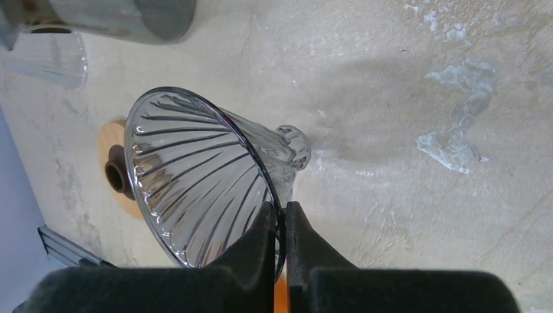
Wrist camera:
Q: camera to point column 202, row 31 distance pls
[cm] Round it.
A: Approximately 27 cm.
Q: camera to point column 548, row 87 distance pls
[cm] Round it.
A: Approximately 15 cm.
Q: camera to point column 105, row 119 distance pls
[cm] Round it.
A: Approximately 40 cm.
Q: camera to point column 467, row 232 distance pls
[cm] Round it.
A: Approximately 19 cm.
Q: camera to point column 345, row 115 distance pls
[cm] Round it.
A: Approximately 21 cm.
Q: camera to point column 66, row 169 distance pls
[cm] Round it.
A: Approximately 53 cm.
